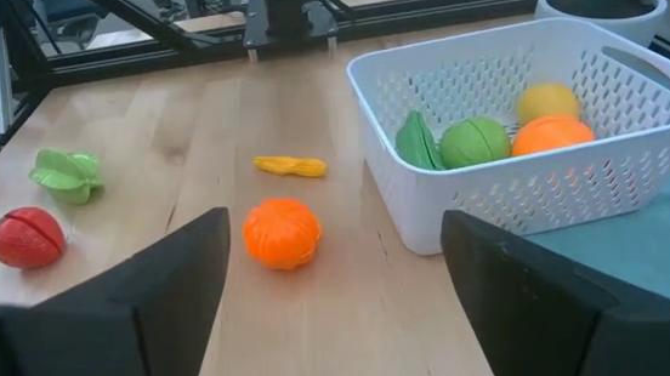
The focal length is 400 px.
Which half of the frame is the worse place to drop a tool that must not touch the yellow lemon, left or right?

Right.

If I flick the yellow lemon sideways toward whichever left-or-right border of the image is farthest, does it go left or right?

Left.

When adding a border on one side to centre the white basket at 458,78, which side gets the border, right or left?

Right.

